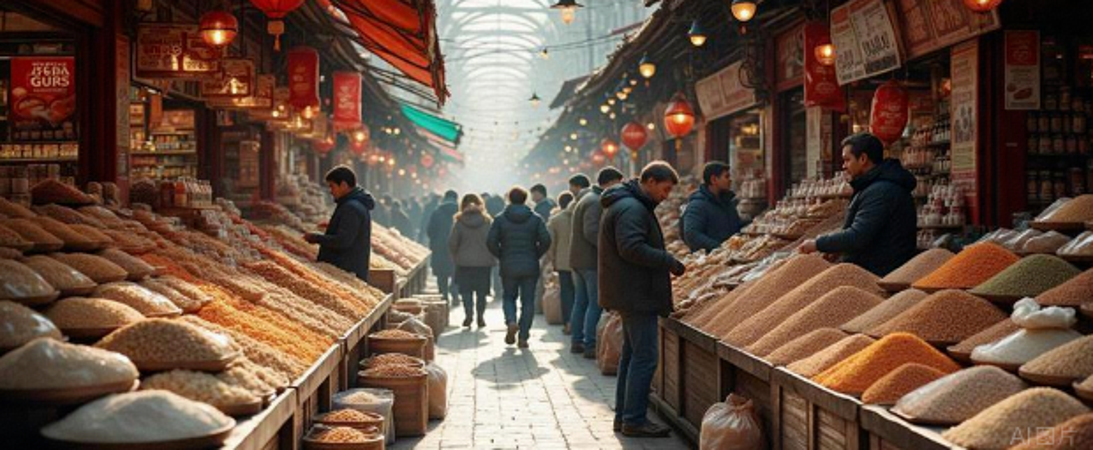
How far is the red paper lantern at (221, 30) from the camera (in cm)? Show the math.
Endpoints: (198, 27), (238, 27)
Actual size ≈ 32.1 cm
Apparent size = 238 − 198 = 40 px
Focal length ≈ 1270 px
Distance = focal length × actual size ÷ apparent size = 1270 × 32.1 ÷ 40 = 1019.2 cm
